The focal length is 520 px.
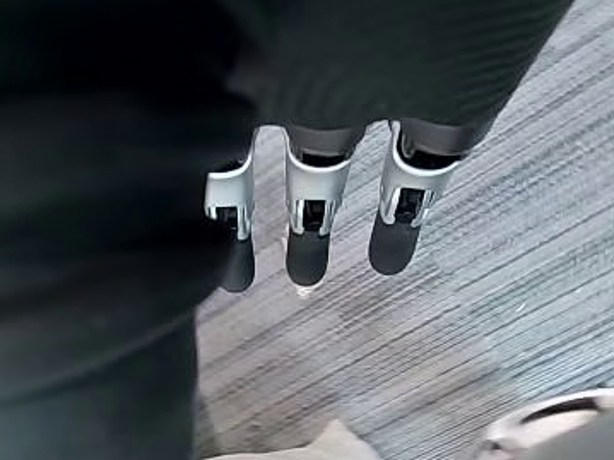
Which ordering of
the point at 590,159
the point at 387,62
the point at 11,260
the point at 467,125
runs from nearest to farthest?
the point at 11,260 → the point at 387,62 → the point at 467,125 → the point at 590,159

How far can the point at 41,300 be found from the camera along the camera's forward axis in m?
0.048

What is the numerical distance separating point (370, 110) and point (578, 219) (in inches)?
23.04

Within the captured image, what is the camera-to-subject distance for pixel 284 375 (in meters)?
0.627

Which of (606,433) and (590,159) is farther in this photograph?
(590,159)

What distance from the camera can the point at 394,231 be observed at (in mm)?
170

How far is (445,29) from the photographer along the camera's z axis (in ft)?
0.232

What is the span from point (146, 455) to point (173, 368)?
0.011 meters

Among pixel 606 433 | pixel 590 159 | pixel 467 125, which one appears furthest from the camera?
pixel 590 159

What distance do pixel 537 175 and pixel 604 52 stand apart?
0.544 ft

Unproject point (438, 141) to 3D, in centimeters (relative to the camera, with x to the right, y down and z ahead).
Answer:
(2.9, -1.9, 12.2)

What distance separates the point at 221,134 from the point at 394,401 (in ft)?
1.852

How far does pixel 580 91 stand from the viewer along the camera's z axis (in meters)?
0.658

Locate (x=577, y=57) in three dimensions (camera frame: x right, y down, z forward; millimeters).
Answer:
(317, -197, 676)

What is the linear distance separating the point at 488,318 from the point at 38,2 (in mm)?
595

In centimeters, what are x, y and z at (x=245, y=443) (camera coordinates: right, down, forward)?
(-7.5, 26.5, 60.6)

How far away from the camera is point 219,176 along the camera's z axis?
13.3 centimetres

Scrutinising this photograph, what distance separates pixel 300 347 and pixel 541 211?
1.044ft

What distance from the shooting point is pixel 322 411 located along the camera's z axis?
0.594m

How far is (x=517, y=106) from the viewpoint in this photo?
26.62 inches

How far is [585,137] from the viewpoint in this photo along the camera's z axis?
2.075 ft

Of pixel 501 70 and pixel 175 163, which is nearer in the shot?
pixel 175 163

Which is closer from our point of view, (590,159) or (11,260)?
(11,260)
